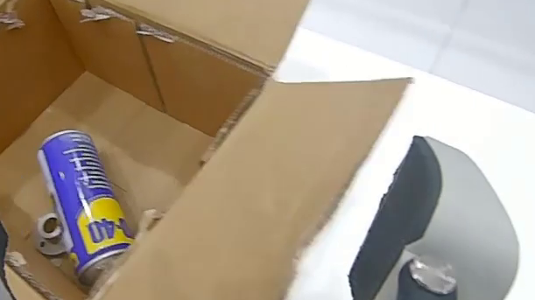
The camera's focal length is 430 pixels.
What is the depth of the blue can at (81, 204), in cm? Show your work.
Actual size ≈ 5.7 cm
Opposite edges: (57, 214), (113, 192)
Apparent size = √((113 − 57)² + (214 − 192)²) = 60 px
Distance = focal length × actual size ÷ apparent size = 430 × 5.7 ÷ 60 = 40.9 cm
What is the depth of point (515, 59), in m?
1.242
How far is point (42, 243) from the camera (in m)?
0.466
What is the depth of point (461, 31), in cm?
132.7
